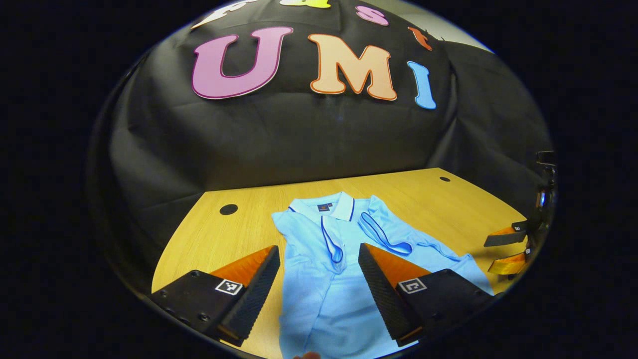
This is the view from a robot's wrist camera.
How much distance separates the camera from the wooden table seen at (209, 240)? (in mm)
Roughly 256 millimetres.
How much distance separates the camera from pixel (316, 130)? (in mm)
Roughly 462 millimetres.
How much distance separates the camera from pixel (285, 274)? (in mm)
Roughly 198 millimetres.
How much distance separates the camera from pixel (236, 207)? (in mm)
Roughly 388 millimetres.
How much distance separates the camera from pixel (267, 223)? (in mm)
Roughly 329 millimetres.
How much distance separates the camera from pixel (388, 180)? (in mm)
Roughly 516 millimetres.
